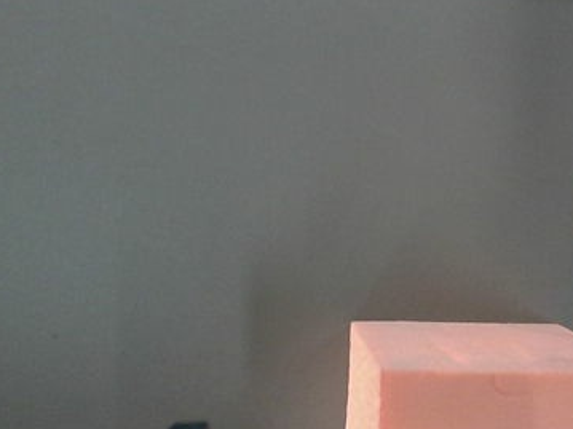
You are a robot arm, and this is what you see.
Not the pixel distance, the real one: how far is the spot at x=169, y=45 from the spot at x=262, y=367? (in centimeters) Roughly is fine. 8cm.
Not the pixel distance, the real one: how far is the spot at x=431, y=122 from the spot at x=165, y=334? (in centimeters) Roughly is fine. 9cm.
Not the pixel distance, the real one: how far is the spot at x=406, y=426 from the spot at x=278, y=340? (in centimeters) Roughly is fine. 7cm.
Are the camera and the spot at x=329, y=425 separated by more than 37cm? No.
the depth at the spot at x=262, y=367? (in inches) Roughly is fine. 8in.
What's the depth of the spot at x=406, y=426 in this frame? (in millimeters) 129mm.
